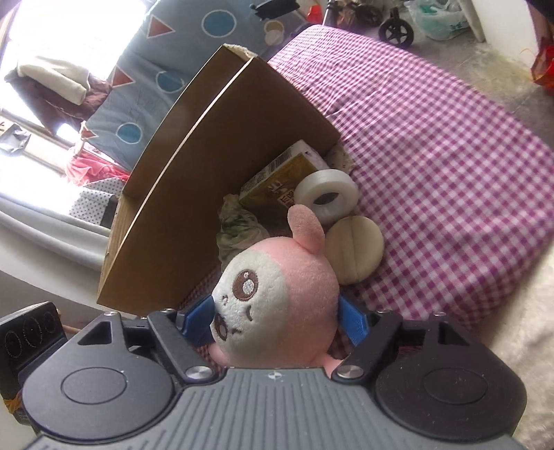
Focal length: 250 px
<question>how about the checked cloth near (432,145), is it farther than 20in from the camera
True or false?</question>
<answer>false</answer>
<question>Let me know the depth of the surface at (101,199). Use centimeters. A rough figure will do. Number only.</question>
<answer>133</answer>
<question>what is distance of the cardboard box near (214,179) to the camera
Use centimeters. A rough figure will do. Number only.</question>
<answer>23</answer>
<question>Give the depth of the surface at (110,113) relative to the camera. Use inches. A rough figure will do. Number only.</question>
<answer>58</answer>
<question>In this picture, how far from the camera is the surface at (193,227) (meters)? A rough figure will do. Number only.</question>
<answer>0.26</answer>
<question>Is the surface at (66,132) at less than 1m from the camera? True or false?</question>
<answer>false</answer>
